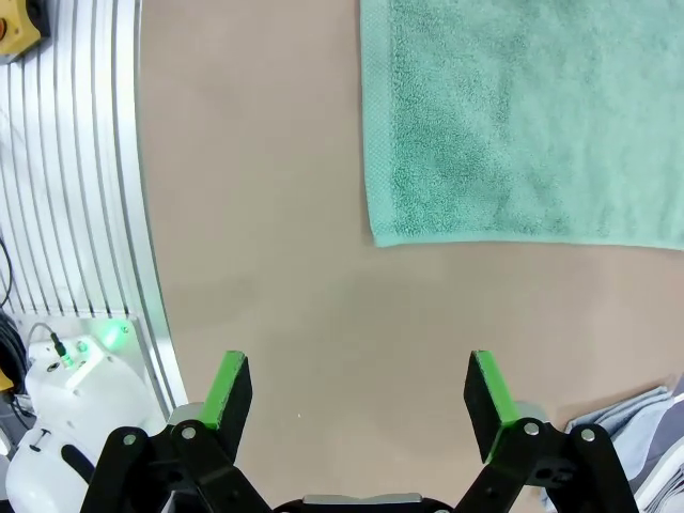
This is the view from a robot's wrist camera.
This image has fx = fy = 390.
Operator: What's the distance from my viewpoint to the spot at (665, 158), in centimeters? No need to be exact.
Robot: approximately 25cm
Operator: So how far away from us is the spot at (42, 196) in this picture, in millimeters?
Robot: approximately 386mm
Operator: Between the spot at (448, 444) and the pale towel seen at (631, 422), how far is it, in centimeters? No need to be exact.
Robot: approximately 24cm
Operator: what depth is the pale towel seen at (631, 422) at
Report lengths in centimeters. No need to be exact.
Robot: approximately 35cm
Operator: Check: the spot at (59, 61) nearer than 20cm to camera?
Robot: no
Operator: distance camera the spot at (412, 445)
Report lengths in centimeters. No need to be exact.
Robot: approximately 36cm
